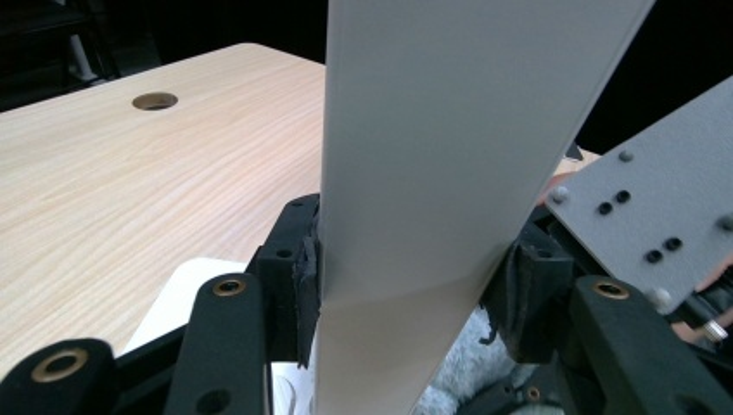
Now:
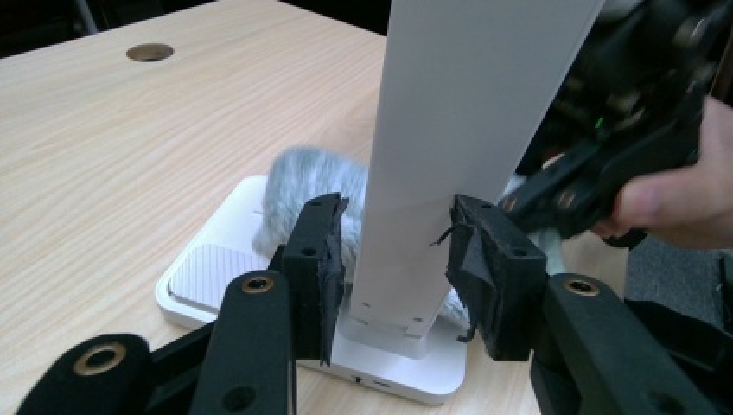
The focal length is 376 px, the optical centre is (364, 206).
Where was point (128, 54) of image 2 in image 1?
[134, 103]
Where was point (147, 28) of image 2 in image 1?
[149, 78]
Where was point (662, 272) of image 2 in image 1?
hidden
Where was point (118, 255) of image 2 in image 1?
[132, 304]
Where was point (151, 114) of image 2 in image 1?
[158, 162]
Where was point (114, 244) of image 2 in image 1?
[128, 294]
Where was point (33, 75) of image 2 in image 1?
[43, 125]
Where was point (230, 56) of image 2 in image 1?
[232, 103]
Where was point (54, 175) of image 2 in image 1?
[65, 225]
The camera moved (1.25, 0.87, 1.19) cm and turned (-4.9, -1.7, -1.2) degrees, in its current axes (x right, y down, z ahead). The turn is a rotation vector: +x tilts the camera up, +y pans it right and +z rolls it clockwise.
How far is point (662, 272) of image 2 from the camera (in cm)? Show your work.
Match in image 1: hidden, so can't triangulate
Depth: about 115.3 cm
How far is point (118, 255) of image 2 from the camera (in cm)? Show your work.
Match in image 1: (132, 304)
Lens distortion: small
Corrected for the turn = (132, 304) rotated by (4.9, 1.7, 1.2) degrees = (149, 264)
Shift in x = 149 - 118 = 31 px
Pixels from centre = 149 - 364 = -215 px
Depth = (focal length * move right - pixels from centre * move ahead) / shift = (376 * 1.25 - (-215) * 1.19) / 31 = (470 - (-255.85)) / 31 = 725.85 / 31 = 23.4 cm
